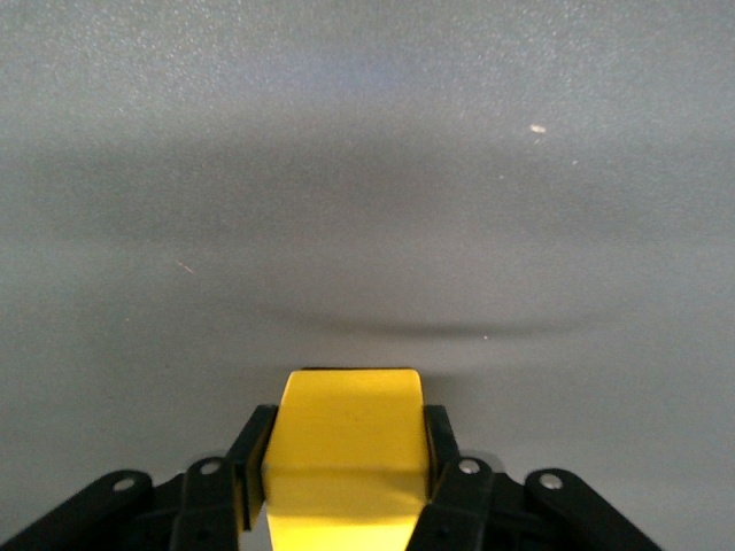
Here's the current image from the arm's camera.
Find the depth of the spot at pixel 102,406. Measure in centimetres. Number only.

17.7

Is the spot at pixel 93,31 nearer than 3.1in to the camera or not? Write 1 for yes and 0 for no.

0

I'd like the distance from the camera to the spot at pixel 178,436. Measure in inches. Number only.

7.2

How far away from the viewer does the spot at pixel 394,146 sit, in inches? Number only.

5.6

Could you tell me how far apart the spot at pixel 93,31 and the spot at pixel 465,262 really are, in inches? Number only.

5.3

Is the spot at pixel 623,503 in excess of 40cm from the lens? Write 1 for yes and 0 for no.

0

